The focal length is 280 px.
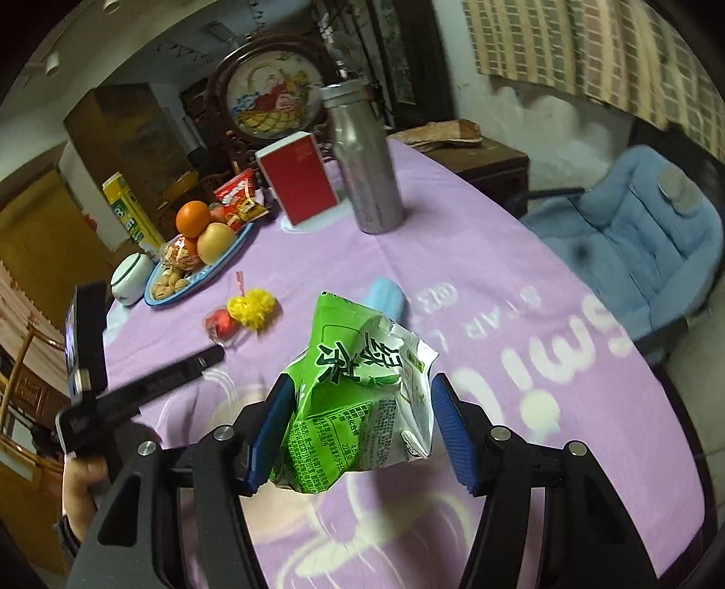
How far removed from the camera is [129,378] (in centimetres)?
34.7

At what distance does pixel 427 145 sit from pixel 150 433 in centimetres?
143.3

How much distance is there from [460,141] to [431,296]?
3.893ft

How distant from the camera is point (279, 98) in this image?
1.313 ft

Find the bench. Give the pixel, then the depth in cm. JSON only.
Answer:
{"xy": [521, 317], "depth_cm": 22.7}

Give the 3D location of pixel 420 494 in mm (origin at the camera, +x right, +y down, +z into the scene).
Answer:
(41, 133, 166)

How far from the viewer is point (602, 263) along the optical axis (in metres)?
0.53

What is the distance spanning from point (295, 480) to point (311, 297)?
0.859ft

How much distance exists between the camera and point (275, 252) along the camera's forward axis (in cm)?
42.8

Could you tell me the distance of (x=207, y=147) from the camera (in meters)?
3.17

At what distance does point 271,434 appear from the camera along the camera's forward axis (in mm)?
76

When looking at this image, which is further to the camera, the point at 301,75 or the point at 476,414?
the point at 301,75

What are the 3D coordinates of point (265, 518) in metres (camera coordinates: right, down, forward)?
(-0.083, 0.177, 0.176)

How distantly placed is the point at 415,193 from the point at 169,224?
205.4 cm

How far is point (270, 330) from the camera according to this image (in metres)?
0.32

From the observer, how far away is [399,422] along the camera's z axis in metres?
0.10

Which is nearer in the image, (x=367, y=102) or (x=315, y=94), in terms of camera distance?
(x=367, y=102)

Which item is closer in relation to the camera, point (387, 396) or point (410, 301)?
point (387, 396)
